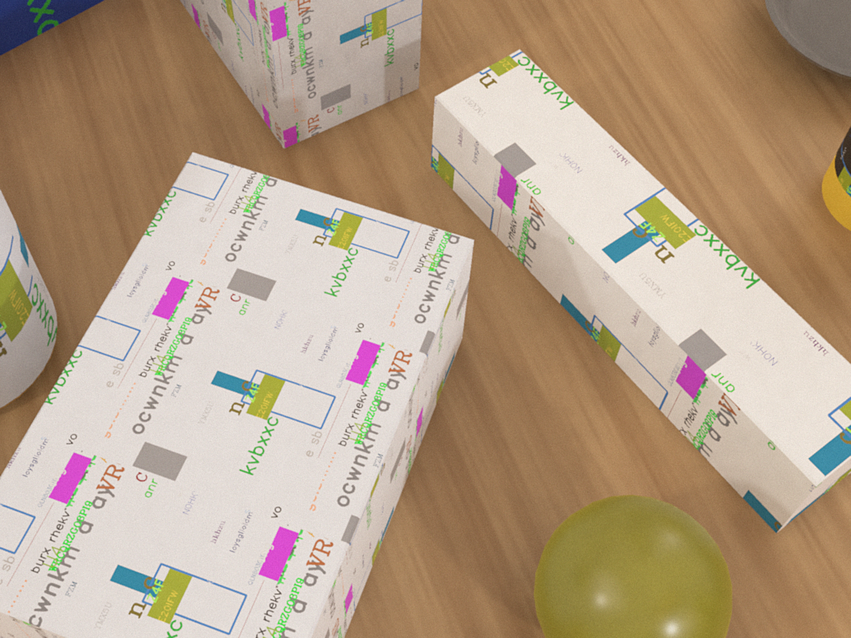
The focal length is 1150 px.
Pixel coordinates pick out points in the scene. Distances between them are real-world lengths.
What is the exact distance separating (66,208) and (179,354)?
131 millimetres

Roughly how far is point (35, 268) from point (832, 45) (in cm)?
33.1

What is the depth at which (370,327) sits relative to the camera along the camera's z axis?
33.8 centimetres

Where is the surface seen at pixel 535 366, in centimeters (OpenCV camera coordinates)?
(3.9, 1.7, 40.6)

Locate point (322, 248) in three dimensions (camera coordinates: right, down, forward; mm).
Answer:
(-31, -22, 352)

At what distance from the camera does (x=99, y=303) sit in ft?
1.355

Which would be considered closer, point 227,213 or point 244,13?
point 227,213

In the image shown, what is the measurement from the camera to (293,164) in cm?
44.8

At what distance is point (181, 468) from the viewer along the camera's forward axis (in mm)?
314

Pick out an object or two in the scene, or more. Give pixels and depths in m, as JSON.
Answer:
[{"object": "ball", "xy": [632, 574], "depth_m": 0.310}]

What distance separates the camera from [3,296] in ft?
1.156

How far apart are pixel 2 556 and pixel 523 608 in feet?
0.513

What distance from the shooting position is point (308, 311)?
0.340m

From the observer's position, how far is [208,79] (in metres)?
0.468

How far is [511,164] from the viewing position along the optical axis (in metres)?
0.398

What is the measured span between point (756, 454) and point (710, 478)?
2.9cm

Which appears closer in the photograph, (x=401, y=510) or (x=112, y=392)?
(x=112, y=392)

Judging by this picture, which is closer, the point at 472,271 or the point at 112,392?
the point at 112,392
